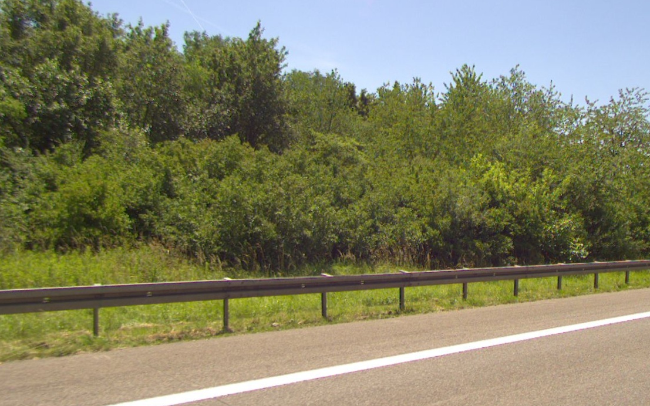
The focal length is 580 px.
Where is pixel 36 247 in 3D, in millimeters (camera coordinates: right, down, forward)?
(-6769, 1025, 14507)

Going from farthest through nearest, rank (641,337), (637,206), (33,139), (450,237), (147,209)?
(637,206) → (33,139) → (450,237) → (147,209) → (641,337)

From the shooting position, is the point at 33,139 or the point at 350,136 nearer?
the point at 33,139

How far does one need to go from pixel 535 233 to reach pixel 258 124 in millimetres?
16958

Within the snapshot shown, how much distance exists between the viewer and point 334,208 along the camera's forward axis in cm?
1899

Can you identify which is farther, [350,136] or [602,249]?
[350,136]

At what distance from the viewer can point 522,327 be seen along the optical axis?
9.06 m

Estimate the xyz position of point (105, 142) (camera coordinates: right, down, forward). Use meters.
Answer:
(-7.45, -1.96, 20.95)

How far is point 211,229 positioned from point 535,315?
8419 mm

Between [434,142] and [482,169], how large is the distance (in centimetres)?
598

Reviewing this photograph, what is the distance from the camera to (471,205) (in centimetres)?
1936

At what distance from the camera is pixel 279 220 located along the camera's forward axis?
53.8ft

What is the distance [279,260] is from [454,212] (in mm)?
6811

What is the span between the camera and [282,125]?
30154 millimetres

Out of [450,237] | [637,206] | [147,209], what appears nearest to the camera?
[147,209]

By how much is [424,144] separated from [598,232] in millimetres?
9812

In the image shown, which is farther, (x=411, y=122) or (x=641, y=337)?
(x=411, y=122)

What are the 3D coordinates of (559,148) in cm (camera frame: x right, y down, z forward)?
(1141, -258, 2749)

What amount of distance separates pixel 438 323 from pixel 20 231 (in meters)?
12.3

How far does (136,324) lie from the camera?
407 inches

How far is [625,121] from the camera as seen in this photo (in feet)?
135

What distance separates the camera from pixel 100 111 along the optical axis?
25823 millimetres

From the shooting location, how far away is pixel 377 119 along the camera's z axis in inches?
1614
